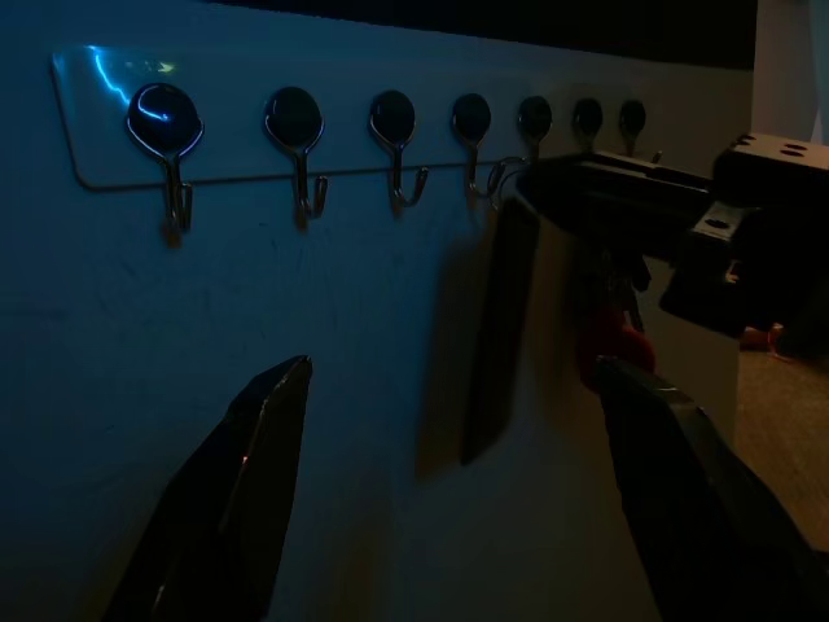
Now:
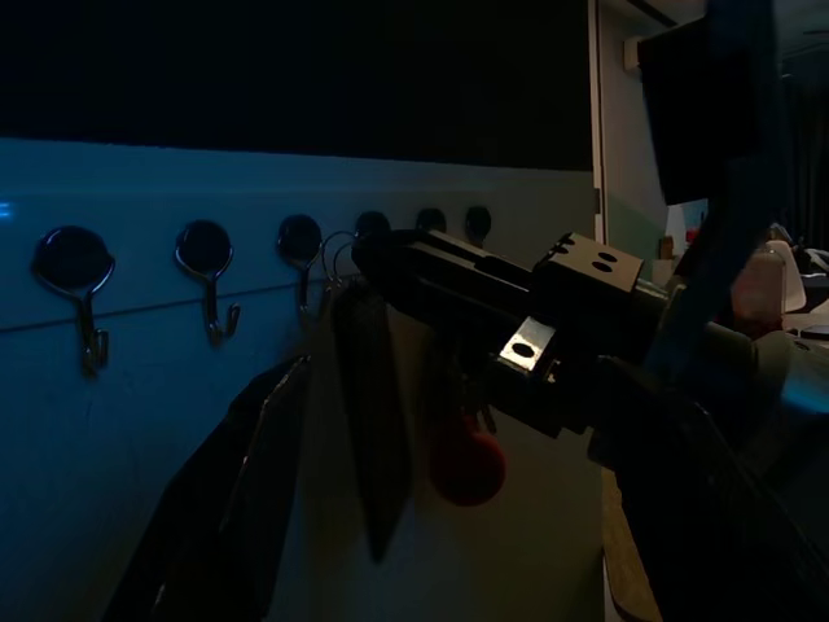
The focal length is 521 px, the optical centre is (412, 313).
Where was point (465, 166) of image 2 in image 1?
[624, 56]
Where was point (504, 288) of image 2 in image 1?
moved
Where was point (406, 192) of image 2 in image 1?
[566, 79]
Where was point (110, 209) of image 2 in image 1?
[319, 74]
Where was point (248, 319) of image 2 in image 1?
[425, 192]
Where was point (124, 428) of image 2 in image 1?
[326, 280]
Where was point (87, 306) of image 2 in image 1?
[301, 163]
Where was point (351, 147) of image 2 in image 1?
[518, 28]
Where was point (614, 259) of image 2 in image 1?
moved
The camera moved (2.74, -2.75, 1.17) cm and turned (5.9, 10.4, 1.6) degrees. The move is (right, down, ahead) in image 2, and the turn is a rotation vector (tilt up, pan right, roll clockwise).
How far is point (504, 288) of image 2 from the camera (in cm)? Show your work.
In image 1: it moved, so can't triangulate
Depth ≈ 16.9 cm
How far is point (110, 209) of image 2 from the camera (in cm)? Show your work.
In image 1: (319, 74)
Lens distortion: small
Corrected for the turn = (319, 74) rotated by (-5.9, -10.4, -1.6) degrees = (217, 130)
Parallax in x = 217 - 110 = 107 px
Pixels from centre = 217 - 412 = -195 px
Depth = (focal length * move right - pixels from centre * move ahead) / parallax = (521 * 2.74 - (-195) * 1.17) / 107 = (1427.54 - (-228.15)) / 107 = 1655.69 / 107 = 15.5 cm
